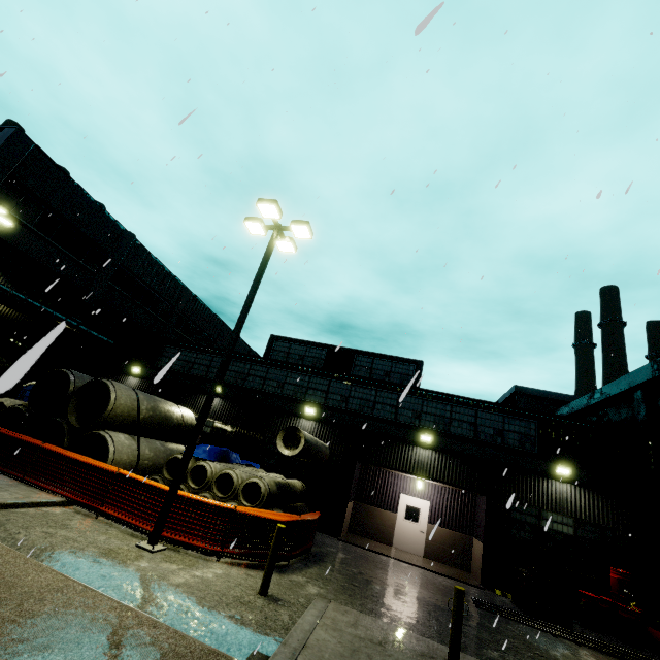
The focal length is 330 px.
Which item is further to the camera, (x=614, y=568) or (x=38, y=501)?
(x=614, y=568)

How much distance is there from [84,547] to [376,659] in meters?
6.24

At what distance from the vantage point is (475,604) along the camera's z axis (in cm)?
1034

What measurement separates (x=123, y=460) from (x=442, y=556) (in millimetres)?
14861

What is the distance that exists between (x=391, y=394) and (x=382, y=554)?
7.24m

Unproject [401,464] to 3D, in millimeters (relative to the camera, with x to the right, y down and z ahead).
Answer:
(3502, 6576, 16125)

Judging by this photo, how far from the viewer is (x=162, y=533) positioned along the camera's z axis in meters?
8.33

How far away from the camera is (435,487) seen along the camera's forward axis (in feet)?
56.4

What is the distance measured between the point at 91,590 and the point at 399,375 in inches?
701

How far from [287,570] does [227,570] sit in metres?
1.93

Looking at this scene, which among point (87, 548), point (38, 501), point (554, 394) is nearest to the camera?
point (87, 548)

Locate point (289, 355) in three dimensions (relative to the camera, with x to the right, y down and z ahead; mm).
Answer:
(-2880, 1786, 23328)

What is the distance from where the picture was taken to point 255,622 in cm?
591

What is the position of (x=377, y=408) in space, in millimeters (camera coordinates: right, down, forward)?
(2561, 4213, 17625)

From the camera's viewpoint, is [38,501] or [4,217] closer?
[38,501]

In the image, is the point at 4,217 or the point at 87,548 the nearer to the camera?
the point at 87,548

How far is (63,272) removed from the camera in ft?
70.7

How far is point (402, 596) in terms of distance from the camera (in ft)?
31.6

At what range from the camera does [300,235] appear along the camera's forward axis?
11555 millimetres

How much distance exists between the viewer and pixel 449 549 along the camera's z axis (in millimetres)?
15984

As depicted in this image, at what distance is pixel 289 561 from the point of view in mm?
9570

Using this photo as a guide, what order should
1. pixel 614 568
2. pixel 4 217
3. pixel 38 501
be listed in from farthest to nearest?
pixel 4 217 > pixel 614 568 > pixel 38 501

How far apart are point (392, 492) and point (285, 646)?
13507 millimetres
